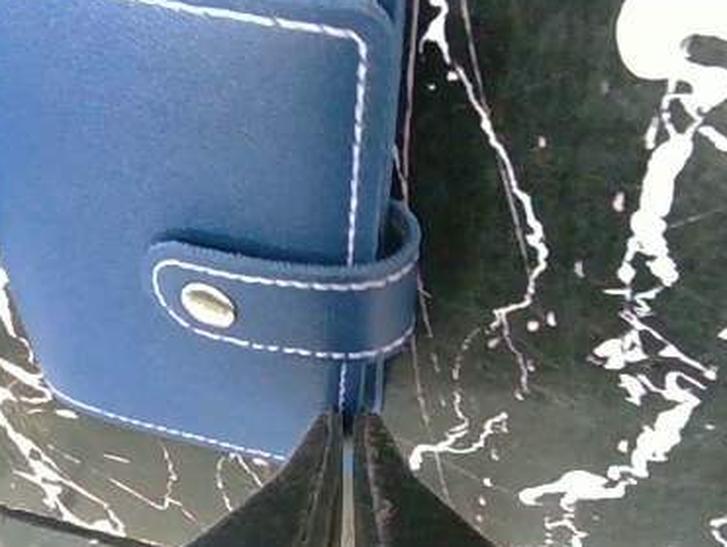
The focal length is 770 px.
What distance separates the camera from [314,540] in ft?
0.273

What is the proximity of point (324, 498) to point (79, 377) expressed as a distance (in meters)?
0.084

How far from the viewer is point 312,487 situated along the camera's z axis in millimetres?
101

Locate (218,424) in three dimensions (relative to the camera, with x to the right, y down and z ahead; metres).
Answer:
(-0.030, 0.031, 0.156)

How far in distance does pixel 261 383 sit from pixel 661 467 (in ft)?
0.265

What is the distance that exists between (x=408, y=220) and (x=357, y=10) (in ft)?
0.121

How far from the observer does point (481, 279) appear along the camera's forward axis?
134 millimetres

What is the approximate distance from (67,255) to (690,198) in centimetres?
10.2

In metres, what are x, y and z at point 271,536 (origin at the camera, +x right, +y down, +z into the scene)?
(-0.010, 0.029, 0.083)

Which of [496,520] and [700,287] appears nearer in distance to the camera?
[700,287]

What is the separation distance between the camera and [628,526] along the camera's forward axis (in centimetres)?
16.6

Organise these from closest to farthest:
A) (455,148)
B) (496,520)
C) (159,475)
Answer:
(455,148), (496,520), (159,475)

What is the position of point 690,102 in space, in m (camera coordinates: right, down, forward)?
(0.043, -0.023, 0.104)

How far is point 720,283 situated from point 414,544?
69 millimetres

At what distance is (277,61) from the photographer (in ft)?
0.320

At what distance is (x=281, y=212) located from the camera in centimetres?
11.3

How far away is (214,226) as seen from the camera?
0.388ft

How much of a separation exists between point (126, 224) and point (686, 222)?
8.7 centimetres

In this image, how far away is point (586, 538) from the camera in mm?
173

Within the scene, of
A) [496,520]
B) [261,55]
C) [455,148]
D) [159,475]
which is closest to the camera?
[261,55]

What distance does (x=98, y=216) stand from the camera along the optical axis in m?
0.125

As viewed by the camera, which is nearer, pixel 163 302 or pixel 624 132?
pixel 624 132

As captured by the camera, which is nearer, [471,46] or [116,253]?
[471,46]
